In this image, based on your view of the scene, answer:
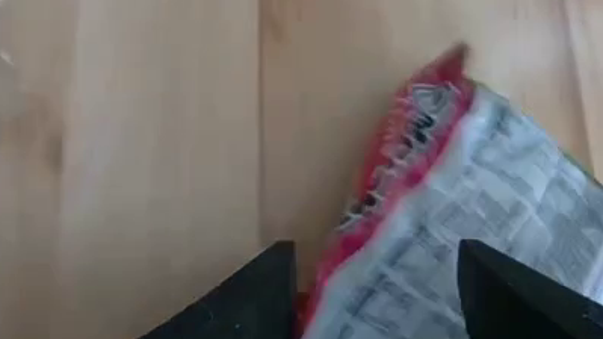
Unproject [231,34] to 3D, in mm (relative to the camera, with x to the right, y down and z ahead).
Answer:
(-18, -35, 129)

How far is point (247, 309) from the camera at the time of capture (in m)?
0.072

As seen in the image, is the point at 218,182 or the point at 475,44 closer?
the point at 218,182

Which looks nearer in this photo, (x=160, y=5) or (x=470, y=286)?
(x=470, y=286)

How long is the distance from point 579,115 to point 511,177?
8.3cm

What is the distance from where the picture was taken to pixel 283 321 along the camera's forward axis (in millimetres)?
87

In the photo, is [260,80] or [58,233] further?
[260,80]

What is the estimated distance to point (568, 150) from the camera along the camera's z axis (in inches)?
6.86

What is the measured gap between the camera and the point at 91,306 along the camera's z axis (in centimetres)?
10.2

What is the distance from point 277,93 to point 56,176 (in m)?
0.056

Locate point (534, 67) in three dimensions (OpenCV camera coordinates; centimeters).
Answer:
(8.7, -3.8, 17.7)

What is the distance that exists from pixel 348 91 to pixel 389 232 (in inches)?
1.91

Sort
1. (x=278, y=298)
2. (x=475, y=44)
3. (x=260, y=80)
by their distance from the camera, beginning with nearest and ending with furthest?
1. (x=278, y=298)
2. (x=260, y=80)
3. (x=475, y=44)

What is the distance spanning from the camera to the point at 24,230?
101 mm

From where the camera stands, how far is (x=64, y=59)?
11.2 centimetres

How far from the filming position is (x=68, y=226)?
0.104 metres

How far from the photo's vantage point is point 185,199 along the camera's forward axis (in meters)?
0.115

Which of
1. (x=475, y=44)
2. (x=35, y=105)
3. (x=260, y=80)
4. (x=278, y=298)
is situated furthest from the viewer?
(x=475, y=44)

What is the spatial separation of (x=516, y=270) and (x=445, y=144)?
4.1cm

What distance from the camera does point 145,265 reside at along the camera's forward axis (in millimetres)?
108

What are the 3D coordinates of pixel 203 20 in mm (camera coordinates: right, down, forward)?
(-25, -38, 127)

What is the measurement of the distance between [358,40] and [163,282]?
87 millimetres
